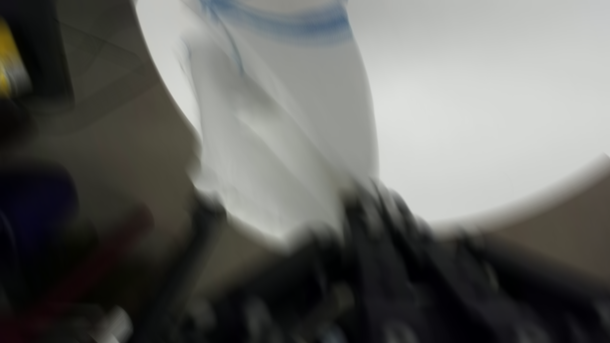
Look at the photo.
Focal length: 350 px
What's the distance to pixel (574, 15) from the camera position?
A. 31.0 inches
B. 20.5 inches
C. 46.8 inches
B
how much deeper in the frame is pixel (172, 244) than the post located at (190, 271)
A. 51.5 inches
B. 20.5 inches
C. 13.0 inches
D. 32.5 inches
A
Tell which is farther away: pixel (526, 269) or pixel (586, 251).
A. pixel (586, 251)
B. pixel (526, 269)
A
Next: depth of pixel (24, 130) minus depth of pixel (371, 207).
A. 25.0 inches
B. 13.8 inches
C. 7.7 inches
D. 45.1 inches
D
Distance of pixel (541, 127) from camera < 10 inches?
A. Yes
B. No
B
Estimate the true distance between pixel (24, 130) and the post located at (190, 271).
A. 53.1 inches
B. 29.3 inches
A
